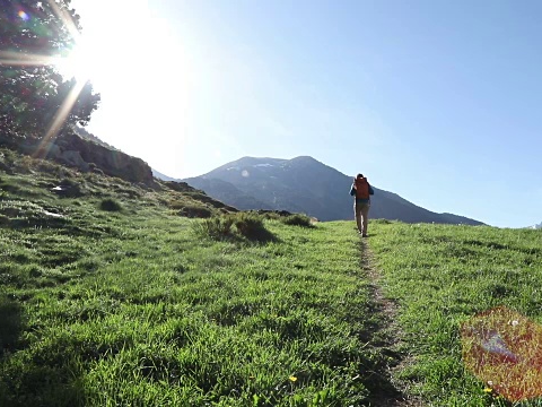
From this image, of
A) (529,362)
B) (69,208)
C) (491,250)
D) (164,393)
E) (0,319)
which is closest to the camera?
(164,393)

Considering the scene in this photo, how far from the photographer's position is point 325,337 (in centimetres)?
617

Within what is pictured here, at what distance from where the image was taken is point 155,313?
6.86m

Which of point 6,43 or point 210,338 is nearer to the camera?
point 210,338

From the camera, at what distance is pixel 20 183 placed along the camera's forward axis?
22.3m

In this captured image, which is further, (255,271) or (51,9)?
(51,9)

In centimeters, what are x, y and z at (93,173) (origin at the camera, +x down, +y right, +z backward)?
(-279, -1655, -3628)

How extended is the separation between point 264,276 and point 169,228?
9.62 metres

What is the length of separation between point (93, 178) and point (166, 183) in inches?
1152

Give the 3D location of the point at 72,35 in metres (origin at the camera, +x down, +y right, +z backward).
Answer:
(-9.57, -11.26, -22.22)

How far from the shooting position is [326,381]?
16.2 ft

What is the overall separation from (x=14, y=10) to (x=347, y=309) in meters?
22.1

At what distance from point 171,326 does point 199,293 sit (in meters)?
2.02

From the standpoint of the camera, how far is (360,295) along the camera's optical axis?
8.81 m

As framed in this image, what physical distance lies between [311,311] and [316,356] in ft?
5.44

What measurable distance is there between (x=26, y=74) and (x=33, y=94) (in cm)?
103

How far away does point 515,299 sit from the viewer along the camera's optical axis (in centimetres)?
795

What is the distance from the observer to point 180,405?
163 inches

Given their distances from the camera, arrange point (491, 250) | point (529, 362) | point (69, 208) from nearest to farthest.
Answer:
point (529, 362) < point (491, 250) < point (69, 208)

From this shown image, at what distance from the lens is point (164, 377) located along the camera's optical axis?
4732 mm

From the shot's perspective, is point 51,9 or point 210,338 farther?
point 51,9

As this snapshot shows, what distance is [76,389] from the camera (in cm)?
431

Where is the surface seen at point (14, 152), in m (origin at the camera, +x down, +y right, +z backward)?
(-4.11, -20.54, -31.51)
